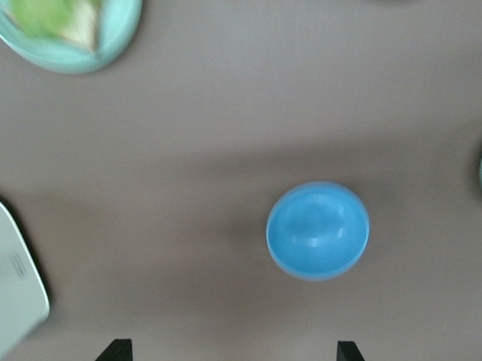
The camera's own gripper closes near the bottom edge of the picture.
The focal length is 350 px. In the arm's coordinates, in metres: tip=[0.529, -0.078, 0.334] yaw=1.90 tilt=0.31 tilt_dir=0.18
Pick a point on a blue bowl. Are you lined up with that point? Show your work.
Blue bowl: at (318, 225)
Where the gripper would land: (261, 167)
Error right in the image ≈ 0.079 m
Error up in the image ≈ -0.081 m
Image right, in the arm's axes = (cos(yaw), sin(yaw)) = (cos(1.90), sin(1.90)) = (-0.323, 0.946)
Image up, in the arm's axes = (-sin(yaw), cos(yaw)) = (-0.946, -0.323)
Move = error right × image right + error up × image up = 0.079 × (-0.323, 0.946) + (-0.081) × (-0.946, -0.323) = (0.051, 0.101) m
Target = tip + move = (0.529, -0.078) + (0.051, 0.101) = (0.580, 0.023) m
Length of the move = √(0.051² + 0.101²) = 0.113 m
Lined up (within 0.02 m)? 0.113 ≥ 0.02, so no
